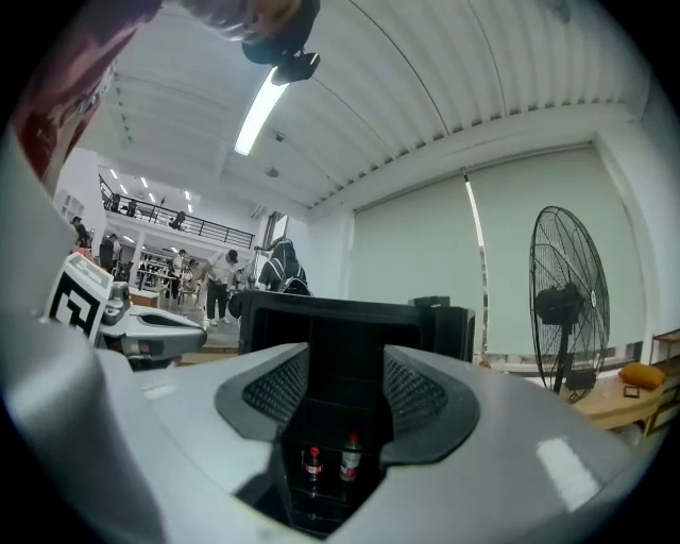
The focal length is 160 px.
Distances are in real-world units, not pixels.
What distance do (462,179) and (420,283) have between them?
1.318m

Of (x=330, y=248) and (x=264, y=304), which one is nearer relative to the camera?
(x=264, y=304)

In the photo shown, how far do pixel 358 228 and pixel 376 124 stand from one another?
4.907ft

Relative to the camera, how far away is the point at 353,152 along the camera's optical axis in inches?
72.35

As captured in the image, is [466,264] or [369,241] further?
[369,241]

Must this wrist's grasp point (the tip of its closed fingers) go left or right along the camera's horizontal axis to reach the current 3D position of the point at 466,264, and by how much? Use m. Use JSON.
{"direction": "right", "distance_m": 1.237}

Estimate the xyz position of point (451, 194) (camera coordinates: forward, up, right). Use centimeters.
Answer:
(155.0, 81.7, 124.3)

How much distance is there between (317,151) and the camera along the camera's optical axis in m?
1.844

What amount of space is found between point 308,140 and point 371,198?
1205mm

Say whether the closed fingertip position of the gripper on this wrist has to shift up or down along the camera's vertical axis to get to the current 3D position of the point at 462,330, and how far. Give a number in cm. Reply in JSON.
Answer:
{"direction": "down", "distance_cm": 3.4}

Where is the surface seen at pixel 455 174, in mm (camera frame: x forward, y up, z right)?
(1515, 1079, 1329)

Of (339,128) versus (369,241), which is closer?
(339,128)

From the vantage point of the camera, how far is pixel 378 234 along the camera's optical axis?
223.3 cm

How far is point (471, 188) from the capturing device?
1381 mm

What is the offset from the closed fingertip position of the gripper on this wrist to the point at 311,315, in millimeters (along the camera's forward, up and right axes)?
(169, -34, -48)

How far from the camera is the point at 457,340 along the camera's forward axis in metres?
0.178

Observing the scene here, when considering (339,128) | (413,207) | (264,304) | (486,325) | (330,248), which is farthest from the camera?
(330,248)

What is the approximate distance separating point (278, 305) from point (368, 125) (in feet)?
6.692

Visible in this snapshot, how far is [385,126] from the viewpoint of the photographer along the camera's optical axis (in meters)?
1.423

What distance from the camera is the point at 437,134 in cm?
136.9

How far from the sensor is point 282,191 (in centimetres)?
273.0

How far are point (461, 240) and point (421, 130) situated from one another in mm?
1312

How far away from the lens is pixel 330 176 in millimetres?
2326

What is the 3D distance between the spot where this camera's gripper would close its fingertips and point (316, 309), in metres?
0.176

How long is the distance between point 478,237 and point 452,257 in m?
0.340

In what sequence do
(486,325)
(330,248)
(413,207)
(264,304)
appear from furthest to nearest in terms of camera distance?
(330,248)
(413,207)
(486,325)
(264,304)

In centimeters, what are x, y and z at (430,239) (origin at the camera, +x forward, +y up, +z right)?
(167.6, 30.0, 99.9)
